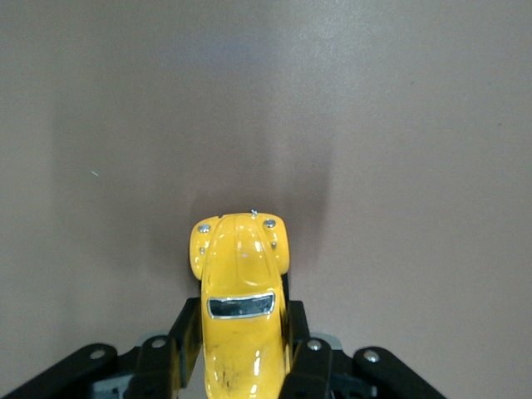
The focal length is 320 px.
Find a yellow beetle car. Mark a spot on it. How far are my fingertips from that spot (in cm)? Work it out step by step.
Where the fingertips would meet: at (246, 317), depth ~ 16.4 cm
Yellow beetle car: at (238, 249), depth ~ 13.9 cm
Forward = object depth - fingertip depth = 13.9 - 16.4 = -2.5 cm
Right of the fingertips ~ -0.2 cm
Down from the fingertips ~ -3.9 cm
Total distance = sqrt(forward**2 + right**2 + down**2) = sqrt((-2.5)**2 + (-0.2)**2 + (-3.9)**2) = 4.6 cm
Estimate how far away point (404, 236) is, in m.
0.170
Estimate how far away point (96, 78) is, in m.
0.155
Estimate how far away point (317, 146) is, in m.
0.163
